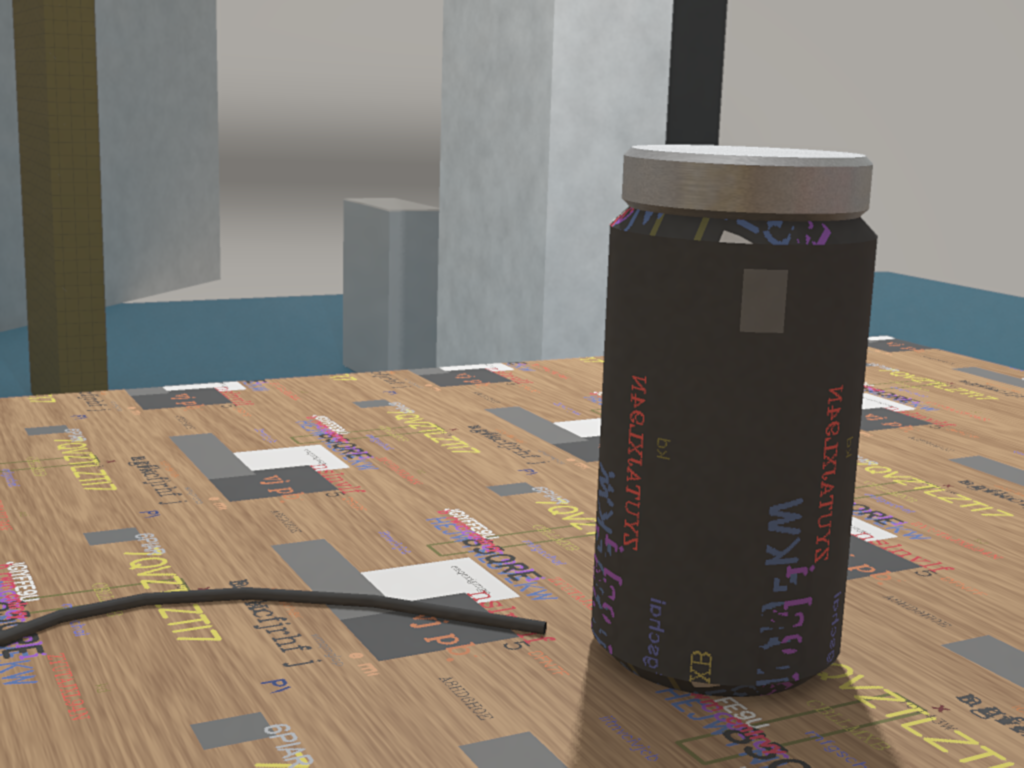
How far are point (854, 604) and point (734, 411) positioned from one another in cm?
11.9

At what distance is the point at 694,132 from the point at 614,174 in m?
1.42

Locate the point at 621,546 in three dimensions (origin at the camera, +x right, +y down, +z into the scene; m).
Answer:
(0.028, 0.042, 0.344)

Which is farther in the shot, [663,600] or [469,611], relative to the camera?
[469,611]

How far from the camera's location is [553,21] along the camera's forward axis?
1.98 m

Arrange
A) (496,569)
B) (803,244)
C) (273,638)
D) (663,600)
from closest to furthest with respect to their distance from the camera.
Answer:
(803,244) → (663,600) → (273,638) → (496,569)

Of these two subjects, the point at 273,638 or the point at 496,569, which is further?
the point at 496,569

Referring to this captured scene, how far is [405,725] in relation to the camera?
32.2 cm

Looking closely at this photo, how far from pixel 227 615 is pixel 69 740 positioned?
8.0cm

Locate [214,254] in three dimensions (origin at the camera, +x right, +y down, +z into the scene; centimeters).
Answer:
(-122.4, -53.3, 547.4)

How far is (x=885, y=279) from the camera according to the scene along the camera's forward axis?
620.2 centimetres

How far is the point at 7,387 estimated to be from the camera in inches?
138.13

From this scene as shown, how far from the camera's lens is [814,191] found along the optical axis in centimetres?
31.3

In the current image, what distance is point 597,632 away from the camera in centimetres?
35.9

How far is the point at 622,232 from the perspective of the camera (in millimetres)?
332

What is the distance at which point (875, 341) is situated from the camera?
0.86m

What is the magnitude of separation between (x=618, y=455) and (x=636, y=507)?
14 mm
